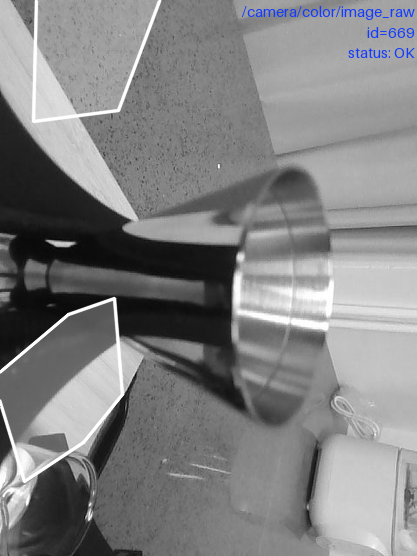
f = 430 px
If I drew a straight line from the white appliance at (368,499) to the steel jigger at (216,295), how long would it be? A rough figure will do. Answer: 90 cm
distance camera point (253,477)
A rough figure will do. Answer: 60 cm
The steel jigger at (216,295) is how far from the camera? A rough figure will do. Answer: 6 cm
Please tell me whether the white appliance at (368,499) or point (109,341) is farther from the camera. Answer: the white appliance at (368,499)
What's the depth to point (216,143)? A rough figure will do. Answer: 47 cm
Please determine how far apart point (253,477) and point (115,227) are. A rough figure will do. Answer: 59 cm
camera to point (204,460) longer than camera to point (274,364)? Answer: yes
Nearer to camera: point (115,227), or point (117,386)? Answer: point (115,227)
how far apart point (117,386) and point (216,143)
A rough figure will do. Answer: 29 cm
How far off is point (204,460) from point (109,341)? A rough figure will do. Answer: 42 cm
